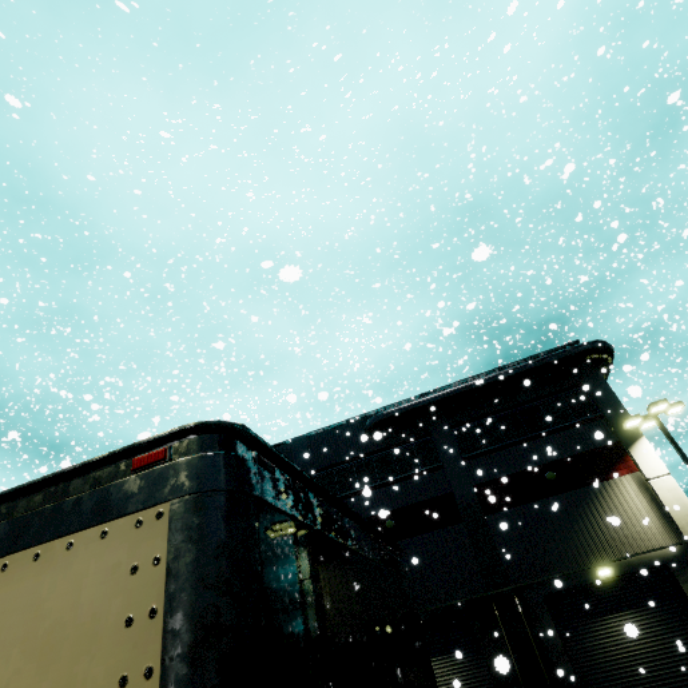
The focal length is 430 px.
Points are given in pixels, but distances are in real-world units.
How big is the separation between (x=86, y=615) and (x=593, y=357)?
24368mm

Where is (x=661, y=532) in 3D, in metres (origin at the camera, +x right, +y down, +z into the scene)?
(13.04, 7.82, 17.71)

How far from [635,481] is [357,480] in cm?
1287

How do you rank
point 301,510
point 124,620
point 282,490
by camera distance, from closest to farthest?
point 124,620
point 282,490
point 301,510

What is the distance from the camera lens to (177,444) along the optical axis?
54.0 inches

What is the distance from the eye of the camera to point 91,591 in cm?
114

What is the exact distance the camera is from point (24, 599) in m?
1.20

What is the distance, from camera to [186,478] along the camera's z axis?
1230 mm

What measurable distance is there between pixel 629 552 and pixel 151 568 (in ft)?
72.5

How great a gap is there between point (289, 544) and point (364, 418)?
23.9 m

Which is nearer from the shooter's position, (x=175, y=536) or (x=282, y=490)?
(x=175, y=536)

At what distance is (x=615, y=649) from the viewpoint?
649 inches

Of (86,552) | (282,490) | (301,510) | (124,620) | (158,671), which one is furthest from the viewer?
(301,510)

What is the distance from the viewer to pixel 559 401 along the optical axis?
72.3 feet

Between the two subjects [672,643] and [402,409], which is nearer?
[672,643]

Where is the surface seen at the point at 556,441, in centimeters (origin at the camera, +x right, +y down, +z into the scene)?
(1031, 485, 2092)

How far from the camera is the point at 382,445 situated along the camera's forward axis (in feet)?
77.7

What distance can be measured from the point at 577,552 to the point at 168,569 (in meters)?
21.7

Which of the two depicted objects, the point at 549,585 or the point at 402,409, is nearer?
the point at 549,585

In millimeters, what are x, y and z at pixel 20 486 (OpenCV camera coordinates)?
(-1090, 489, 1423)

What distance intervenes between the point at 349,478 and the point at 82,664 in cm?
2335

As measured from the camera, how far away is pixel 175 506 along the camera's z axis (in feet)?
3.93

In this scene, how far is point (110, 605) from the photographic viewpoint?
1103 mm
